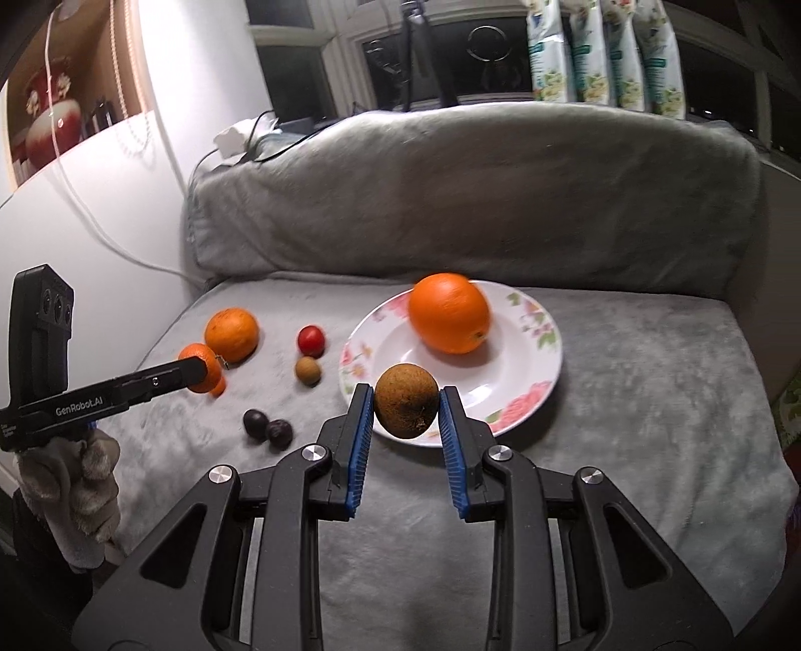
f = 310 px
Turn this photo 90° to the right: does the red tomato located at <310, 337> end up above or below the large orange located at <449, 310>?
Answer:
Above
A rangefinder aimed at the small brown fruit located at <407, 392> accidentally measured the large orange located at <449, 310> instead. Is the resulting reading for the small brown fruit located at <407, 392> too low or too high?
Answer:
Too high
